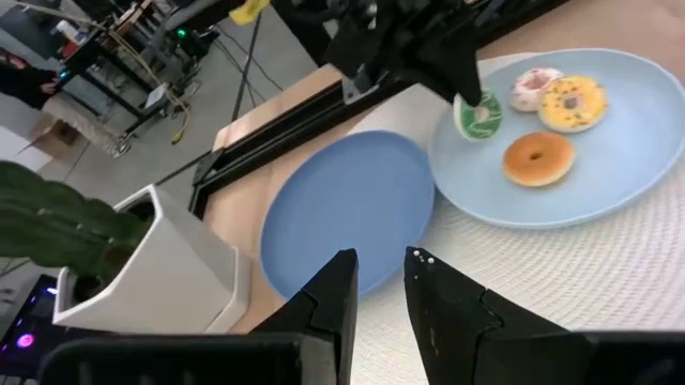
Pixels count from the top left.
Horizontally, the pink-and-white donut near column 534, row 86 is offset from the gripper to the right.
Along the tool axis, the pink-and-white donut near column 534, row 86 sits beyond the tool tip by 22.8 centimetres.
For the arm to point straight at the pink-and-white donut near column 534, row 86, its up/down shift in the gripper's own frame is 4.3 centimetres up.
